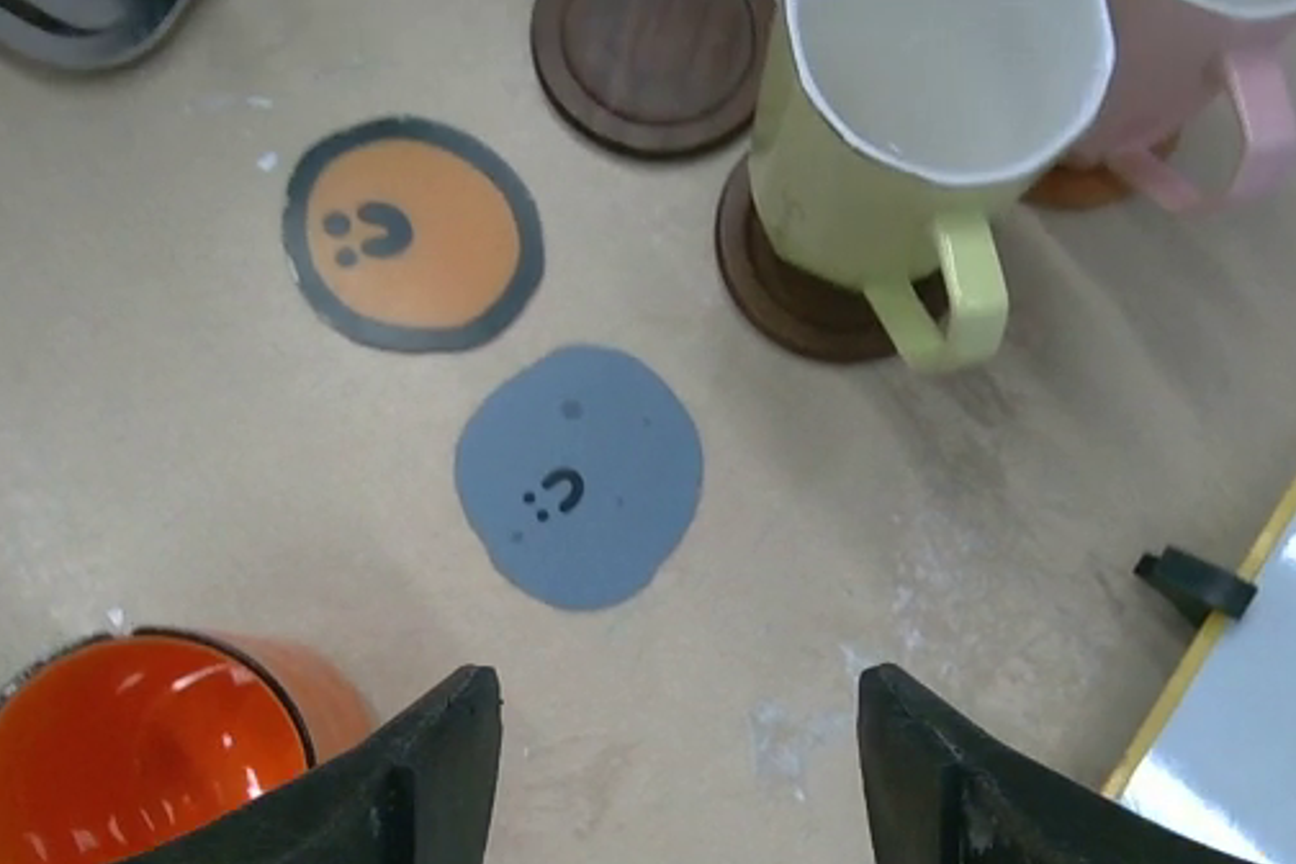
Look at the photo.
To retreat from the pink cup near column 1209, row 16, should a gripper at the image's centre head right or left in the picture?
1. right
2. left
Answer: 2
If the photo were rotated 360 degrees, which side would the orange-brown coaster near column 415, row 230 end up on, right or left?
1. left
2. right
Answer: 1
